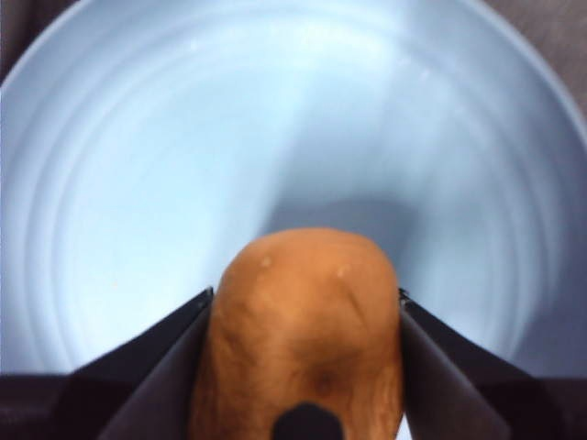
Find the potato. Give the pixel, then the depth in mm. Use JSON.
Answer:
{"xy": [307, 313], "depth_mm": 89}

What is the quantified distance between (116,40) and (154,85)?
16mm

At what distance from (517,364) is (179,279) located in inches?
4.53

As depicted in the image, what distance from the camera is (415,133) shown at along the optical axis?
0.13 meters

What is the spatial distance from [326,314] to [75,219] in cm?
10.5

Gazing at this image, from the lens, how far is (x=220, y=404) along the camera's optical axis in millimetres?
90

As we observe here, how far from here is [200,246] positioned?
0.474ft

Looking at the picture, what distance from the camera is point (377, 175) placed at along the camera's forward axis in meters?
0.14

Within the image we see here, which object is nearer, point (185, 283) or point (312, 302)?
point (312, 302)

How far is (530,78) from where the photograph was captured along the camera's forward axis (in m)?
0.11

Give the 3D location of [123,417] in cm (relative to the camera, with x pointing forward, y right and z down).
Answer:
(7.2, -3.1, 3.5)

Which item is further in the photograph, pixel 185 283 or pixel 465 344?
pixel 185 283

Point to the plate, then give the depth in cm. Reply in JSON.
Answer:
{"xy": [138, 165], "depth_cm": 14.3}

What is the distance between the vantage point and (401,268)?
5.40 inches

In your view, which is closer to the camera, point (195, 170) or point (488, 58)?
point (488, 58)

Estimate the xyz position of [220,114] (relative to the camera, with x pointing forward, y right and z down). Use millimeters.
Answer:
(138, -27, -35)

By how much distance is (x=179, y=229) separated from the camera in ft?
0.47

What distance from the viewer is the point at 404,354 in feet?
0.36

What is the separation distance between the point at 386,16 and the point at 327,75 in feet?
0.08
